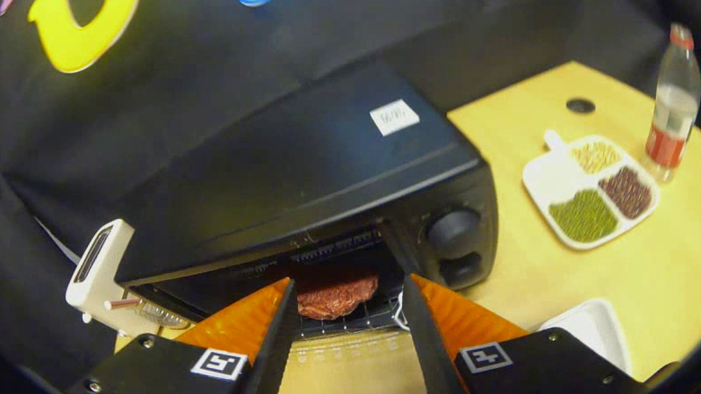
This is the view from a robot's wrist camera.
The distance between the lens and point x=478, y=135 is 42.8 cm.
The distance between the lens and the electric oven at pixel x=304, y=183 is 20.1 cm.
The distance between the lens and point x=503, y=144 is 39.0 cm.
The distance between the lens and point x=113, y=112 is 37.5 cm.
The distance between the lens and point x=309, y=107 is 30.5 cm.
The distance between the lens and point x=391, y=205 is 16.1 cm.
